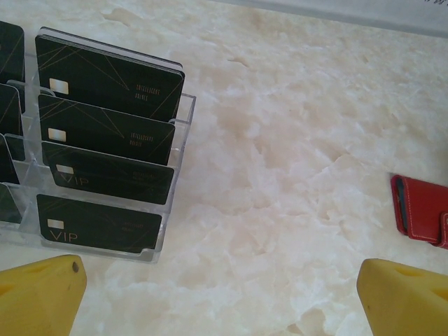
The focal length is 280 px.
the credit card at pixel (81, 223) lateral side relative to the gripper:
left
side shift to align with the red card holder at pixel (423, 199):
240 mm to the right
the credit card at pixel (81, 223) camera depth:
200 mm
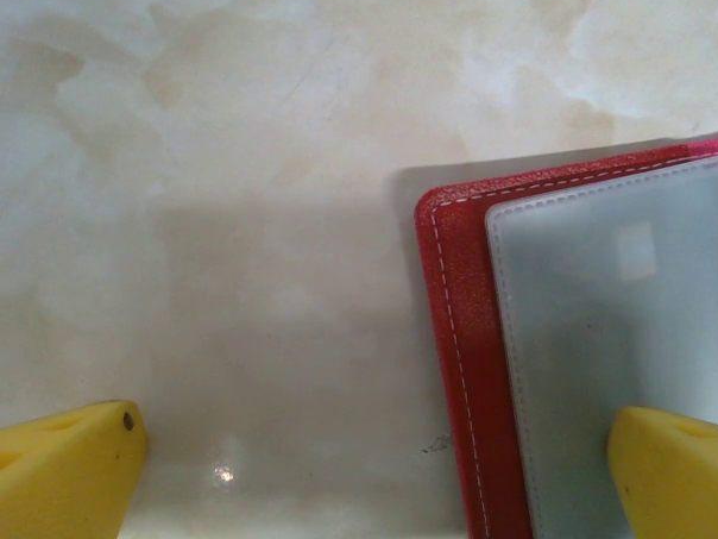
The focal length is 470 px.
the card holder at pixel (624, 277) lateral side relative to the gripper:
right
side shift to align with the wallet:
43 mm to the right
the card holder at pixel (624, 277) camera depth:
94 mm
